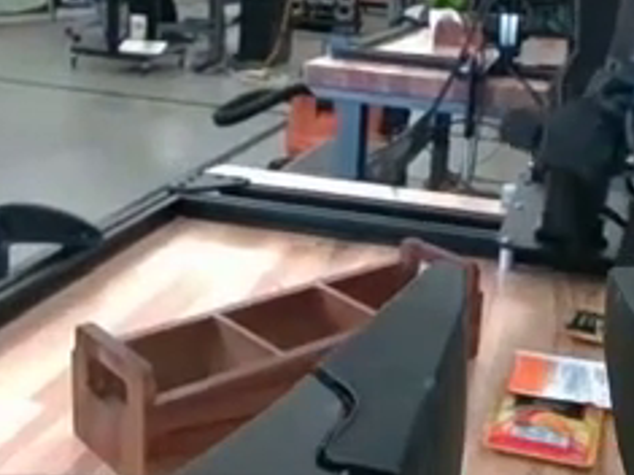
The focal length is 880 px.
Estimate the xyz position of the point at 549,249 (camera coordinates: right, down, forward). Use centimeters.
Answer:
(20.6, 1.2, 75.9)

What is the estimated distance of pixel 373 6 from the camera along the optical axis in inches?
192.39

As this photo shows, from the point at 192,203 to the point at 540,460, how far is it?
47.6 cm

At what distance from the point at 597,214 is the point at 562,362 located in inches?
8.21

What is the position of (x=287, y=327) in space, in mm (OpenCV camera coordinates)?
(-16, 56, 569)

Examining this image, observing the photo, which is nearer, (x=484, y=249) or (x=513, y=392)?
(x=513, y=392)

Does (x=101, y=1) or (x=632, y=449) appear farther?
(x=101, y=1)

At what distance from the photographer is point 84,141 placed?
4475 mm

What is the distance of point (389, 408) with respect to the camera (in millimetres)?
70

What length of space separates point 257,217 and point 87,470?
0.397 metres

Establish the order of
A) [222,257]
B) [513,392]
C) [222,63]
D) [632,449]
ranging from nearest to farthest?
[632,449] < [513,392] < [222,257] < [222,63]

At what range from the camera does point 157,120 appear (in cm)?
495.6

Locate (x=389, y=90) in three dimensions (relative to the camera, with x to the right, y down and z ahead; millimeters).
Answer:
(176, -349, 2063)

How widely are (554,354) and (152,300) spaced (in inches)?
11.62

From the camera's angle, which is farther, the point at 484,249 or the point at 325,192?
the point at 325,192

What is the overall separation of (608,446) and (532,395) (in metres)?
0.063

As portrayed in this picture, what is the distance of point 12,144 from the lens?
4416mm

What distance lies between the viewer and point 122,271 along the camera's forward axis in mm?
735

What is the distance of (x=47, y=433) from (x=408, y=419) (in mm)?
474

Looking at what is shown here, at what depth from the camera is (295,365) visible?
0.495m

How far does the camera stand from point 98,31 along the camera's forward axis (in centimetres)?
577.6

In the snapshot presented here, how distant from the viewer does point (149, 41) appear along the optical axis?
5469mm

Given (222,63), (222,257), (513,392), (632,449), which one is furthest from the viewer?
(222,63)
